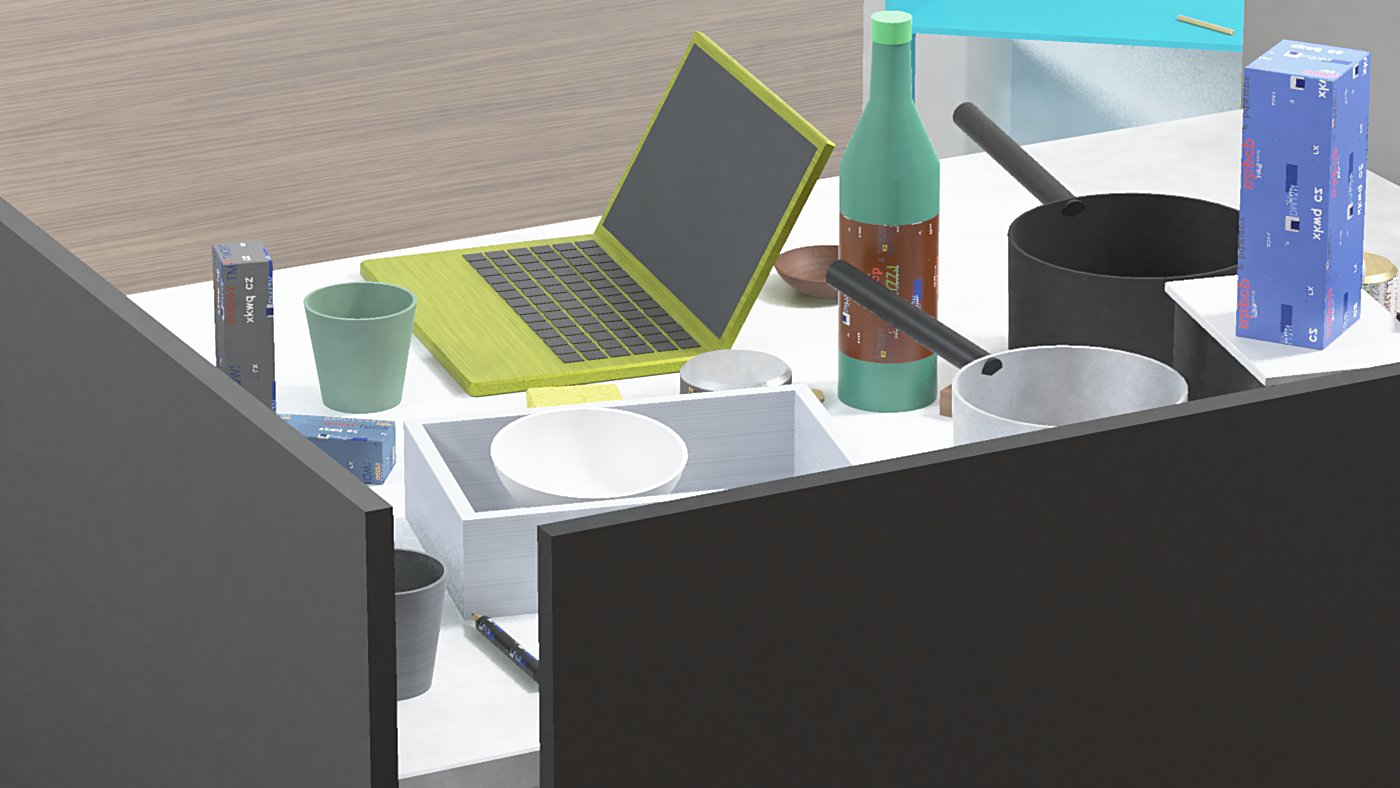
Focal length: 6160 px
### Is the gap between the camera and the laptop at pixel (640, 256) smaller than 8 feet?
(a) Yes (b) No
(b) No

### Estimate the camera's range to the bottle at pixel (889, 232).
(a) 15 feet (b) 27 feet
(a) 15 feet

### What's the z-distance of the bowl at pixel (587, 457) from the camera?
(a) 40 feet (b) 15 feet (c) 24 feet
(b) 15 feet

### depth from camera for the cup at pixel (360, 343)
(a) 33 feet (b) 70 feet (c) 151 feet (d) 15 feet
(d) 15 feet

### What's the distance to pixel (530, 527) from the camera position?
(a) 14 feet (b) 8 feet
(a) 14 feet

### How far is it from the cup at pixel (360, 343) over to the bowl at pixel (587, 457), in feet? Roughly is fine.
1 foot.

### Check which of pixel (422, 206) and pixel (706, 333) is farther from the camera.
(a) pixel (422, 206) (b) pixel (706, 333)
(a) pixel (422, 206)

